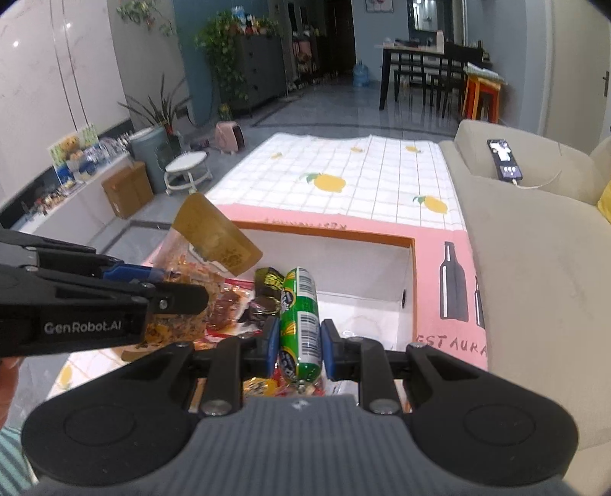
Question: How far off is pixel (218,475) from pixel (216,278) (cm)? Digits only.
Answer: 16

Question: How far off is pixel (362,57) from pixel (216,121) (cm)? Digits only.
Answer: 285

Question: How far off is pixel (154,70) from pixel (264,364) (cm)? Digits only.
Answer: 254

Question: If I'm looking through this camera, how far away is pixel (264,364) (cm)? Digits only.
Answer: 9

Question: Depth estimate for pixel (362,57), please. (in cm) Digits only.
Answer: 380

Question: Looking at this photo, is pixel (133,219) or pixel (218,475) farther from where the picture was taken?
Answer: pixel (133,219)

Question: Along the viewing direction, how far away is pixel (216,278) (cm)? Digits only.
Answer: 19

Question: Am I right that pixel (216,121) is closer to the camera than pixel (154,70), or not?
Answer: nope

